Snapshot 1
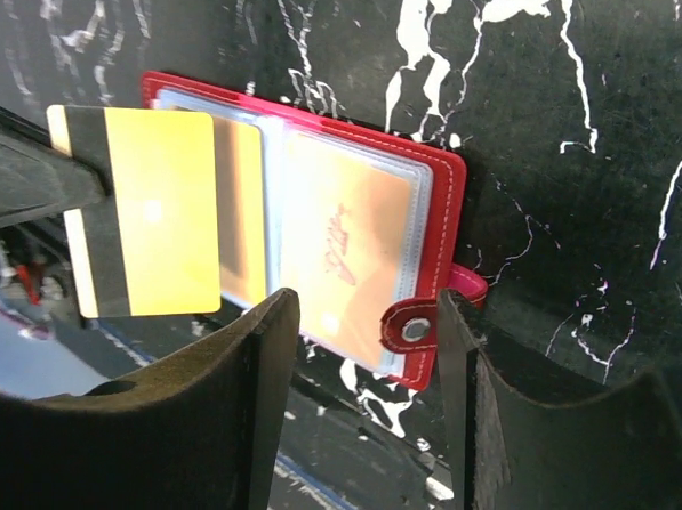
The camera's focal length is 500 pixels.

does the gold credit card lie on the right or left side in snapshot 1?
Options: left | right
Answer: left
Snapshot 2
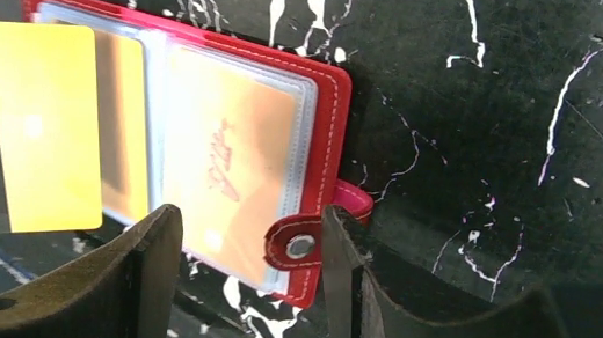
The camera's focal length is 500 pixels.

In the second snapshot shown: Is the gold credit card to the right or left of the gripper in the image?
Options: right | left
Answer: left
